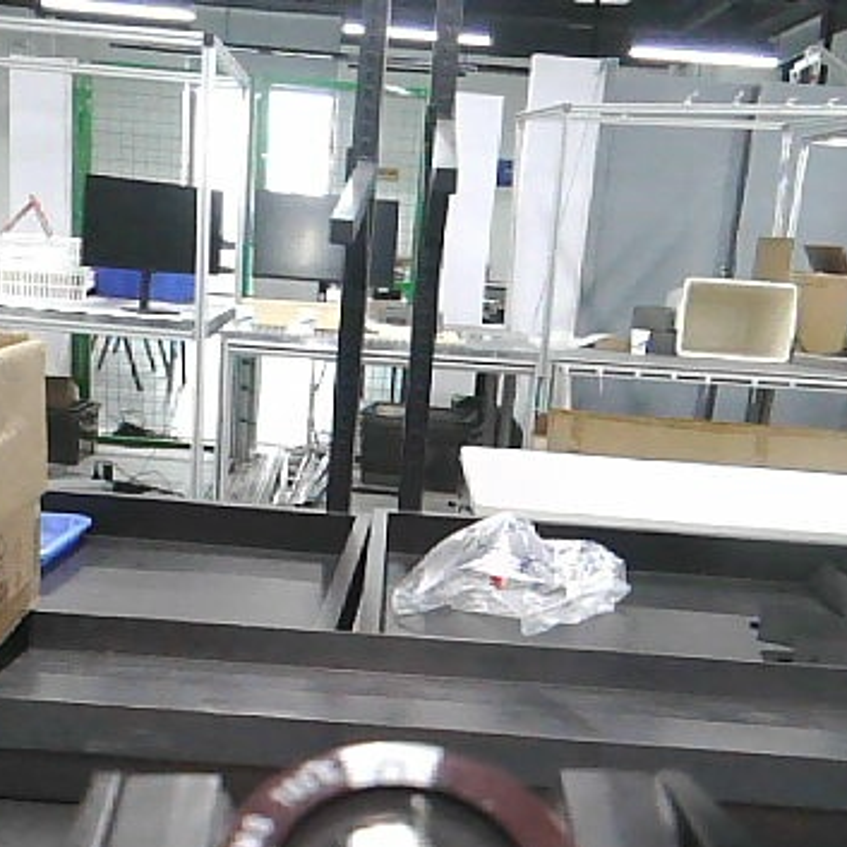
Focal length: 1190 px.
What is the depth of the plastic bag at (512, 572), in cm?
165.0
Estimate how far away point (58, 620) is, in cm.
110.8
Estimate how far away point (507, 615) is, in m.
1.564
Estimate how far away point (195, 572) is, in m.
1.690
